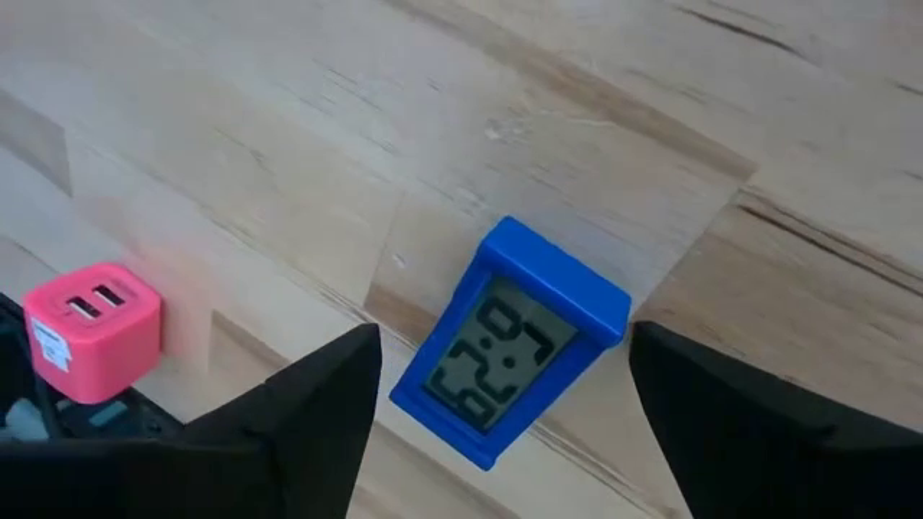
**Question:** Given the pink charger block seen at (90, 329) and the small blue digital clock seen at (509, 342), return the one closer to the camera.
(1) the small blue digital clock
(2) the pink charger block
**Answer:** (1)

**Question:** how wide the small blue digital clock seen at (509, 342) is?
(1) 8 millimeters
(2) 4 millimeters
(3) 16 millimeters
(4) 33 millimeters
**Answer:** (4)

